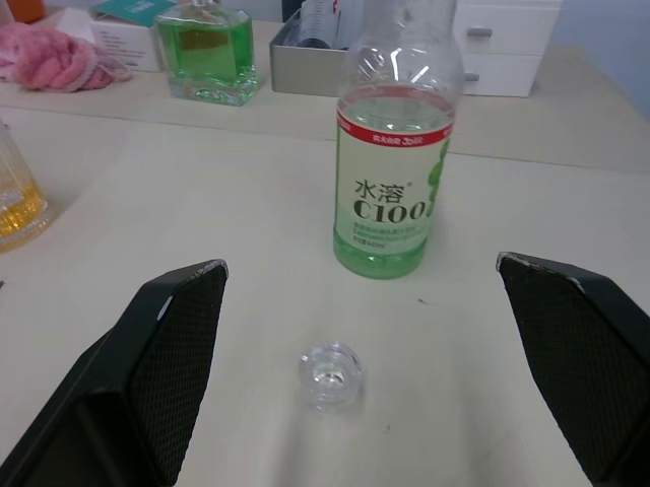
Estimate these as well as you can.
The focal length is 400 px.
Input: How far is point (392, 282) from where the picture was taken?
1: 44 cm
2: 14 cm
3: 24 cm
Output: 3
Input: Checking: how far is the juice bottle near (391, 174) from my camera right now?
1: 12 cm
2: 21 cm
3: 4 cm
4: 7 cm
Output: 2
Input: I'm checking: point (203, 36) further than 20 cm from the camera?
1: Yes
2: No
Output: 1
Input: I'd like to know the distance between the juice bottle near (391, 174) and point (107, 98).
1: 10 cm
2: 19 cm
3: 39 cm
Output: 3
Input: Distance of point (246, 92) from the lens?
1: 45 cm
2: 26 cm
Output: 1
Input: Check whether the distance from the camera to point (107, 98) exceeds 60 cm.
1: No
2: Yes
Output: 1
